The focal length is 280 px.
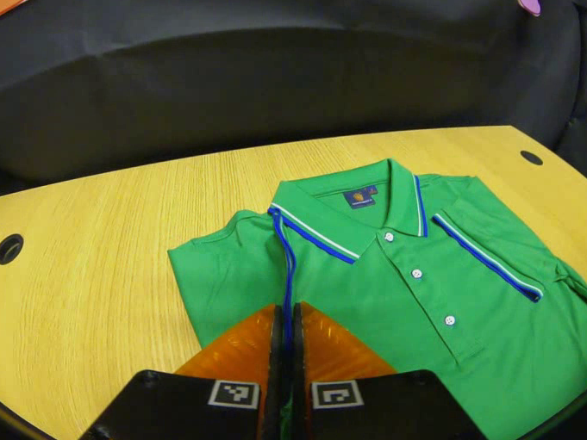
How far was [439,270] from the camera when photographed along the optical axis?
0.20 meters

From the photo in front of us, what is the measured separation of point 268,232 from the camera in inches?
8.71

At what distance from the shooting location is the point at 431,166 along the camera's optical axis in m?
0.31

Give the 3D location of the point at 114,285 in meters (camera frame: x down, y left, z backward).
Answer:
(0.063, 0.142, -0.182)

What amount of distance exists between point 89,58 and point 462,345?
1.495ft

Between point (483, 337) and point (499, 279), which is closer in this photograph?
point (483, 337)

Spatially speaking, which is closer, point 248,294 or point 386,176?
point 248,294

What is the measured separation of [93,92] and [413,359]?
1.354ft

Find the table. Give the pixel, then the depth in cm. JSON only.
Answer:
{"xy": [88, 269], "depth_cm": 19.0}

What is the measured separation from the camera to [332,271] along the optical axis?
20.1cm

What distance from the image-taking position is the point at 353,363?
89 mm

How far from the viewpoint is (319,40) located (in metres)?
0.25

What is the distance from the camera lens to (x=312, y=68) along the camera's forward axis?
0.28 meters

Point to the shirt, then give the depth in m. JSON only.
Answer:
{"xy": [434, 312], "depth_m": 0.169}

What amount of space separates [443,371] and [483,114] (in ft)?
1.76

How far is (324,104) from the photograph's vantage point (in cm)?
33.2

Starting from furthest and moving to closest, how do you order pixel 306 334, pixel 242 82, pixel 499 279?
pixel 242 82 > pixel 499 279 > pixel 306 334

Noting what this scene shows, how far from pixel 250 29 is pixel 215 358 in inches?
12.69

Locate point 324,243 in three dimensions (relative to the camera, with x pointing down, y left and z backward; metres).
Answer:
(0.021, -0.025, -0.217)
